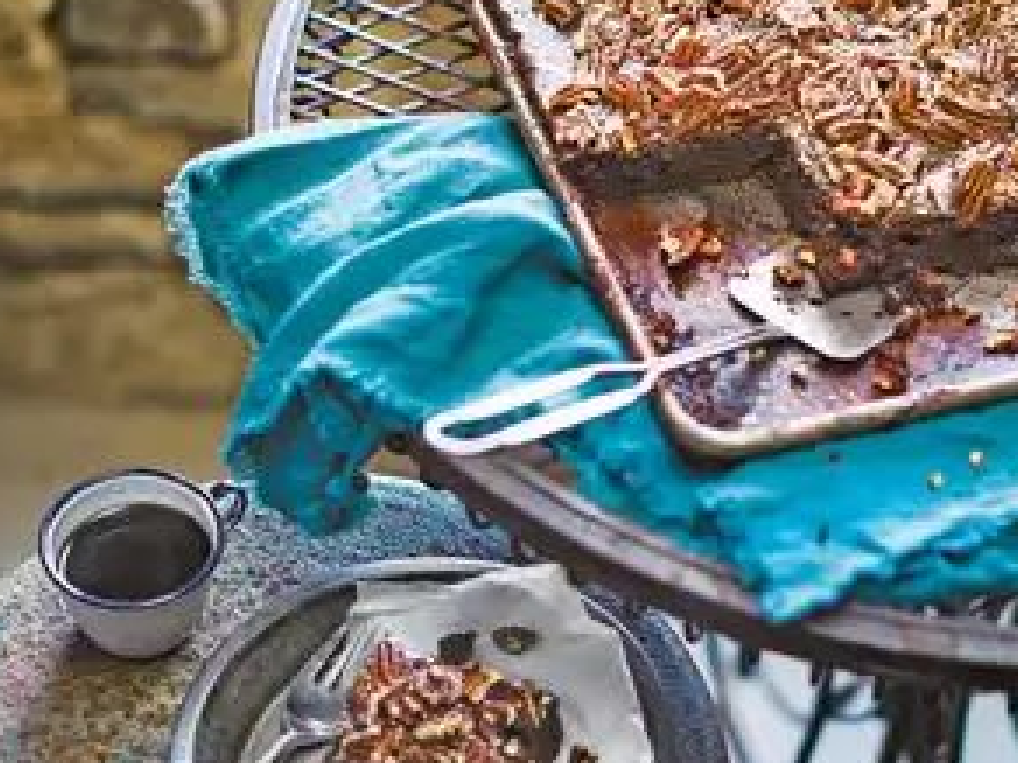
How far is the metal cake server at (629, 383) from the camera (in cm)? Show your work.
Endpoints: (425, 422), (898, 299)
True size ≈ 26.7 cm
Size in the image = √((898 - 425)² + (422 - 299)²) = 489 px
Focal length ≈ 2400 px
Distance = focal length · true size / size in the image = 2400 · 26.7 / 489 = 131.0 cm
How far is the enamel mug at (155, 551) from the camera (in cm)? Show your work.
Endpoints: (40, 523), (238, 523)
True size ≈ 12.5 cm
Size in the image = 238 - 40 = 198 px
Distance = focal length · true size / size in the image = 2400 · 12.5 / 198 = 151.5 cm
